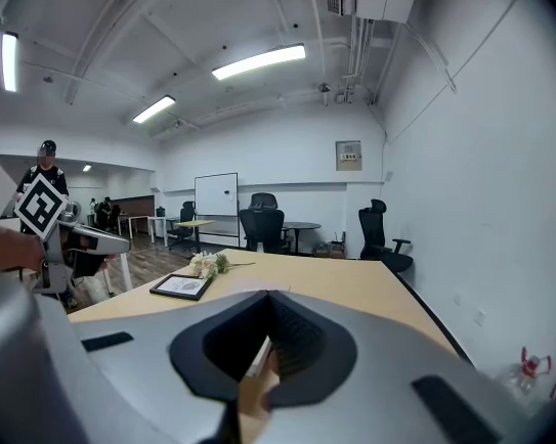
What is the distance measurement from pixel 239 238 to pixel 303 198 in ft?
4.982

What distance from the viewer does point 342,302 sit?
45.9 centimetres

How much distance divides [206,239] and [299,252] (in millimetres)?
2238

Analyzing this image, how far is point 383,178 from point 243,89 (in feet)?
9.795

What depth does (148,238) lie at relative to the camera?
3.896 metres

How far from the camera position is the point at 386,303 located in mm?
423

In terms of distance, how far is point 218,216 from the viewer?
3277 mm

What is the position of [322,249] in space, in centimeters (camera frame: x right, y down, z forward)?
(74.7, 46.1, 256.5)

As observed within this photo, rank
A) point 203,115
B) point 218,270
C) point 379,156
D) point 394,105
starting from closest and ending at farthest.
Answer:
1. point 218,270
2. point 394,105
3. point 379,156
4. point 203,115

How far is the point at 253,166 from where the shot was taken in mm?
2947

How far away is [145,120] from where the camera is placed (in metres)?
2.723

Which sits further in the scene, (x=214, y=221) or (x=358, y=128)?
(x=214, y=221)

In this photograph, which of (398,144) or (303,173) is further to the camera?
(303,173)

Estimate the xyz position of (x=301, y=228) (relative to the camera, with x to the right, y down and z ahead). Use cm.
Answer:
(34.3, 9.7, 223.5)

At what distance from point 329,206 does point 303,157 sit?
39.49 inches

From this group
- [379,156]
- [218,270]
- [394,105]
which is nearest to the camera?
[218,270]

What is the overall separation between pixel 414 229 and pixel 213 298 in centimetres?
214.9

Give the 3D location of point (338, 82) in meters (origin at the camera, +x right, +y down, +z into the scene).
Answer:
(1.025, -2.283, 1.918)

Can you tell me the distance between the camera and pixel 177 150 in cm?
349.7

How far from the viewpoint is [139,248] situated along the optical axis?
3029 mm

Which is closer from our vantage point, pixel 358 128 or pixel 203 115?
pixel 358 128

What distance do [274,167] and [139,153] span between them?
379.5 cm

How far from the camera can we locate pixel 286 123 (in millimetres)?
2654
